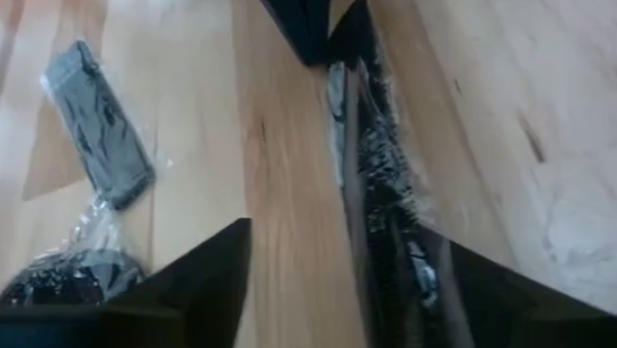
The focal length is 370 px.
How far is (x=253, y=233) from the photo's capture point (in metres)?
0.112

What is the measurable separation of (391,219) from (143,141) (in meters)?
0.101

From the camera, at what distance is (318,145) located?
114 mm

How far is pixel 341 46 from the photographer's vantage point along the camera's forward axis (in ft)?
0.395

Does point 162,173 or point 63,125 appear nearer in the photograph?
point 162,173

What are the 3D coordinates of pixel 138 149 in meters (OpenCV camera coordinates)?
(-0.068, -0.010, 0.141)

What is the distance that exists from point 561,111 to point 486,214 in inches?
1.20

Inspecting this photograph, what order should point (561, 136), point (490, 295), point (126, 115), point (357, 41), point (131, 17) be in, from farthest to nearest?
1. point (131, 17)
2. point (126, 115)
3. point (357, 41)
4. point (561, 136)
5. point (490, 295)

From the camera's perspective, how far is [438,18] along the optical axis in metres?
0.111

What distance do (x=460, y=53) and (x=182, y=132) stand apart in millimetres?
98

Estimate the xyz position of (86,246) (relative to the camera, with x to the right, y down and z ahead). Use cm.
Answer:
(-8.4, 2.8, 13.4)

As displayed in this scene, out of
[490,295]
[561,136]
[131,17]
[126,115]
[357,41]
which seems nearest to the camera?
[490,295]

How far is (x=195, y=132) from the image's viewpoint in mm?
134

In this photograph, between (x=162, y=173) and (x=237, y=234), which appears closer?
(x=237, y=234)

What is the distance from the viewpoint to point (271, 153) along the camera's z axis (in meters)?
0.120

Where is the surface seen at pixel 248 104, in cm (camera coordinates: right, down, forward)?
(-2.1, -2.5, 12.9)

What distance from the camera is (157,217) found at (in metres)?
0.129

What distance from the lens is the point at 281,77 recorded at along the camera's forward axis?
0.420 feet

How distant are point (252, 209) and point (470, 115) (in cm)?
6.8

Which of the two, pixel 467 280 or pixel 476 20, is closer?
pixel 467 280

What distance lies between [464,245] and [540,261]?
0.016 metres

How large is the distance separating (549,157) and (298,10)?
8.7cm

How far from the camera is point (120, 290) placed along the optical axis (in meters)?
0.120
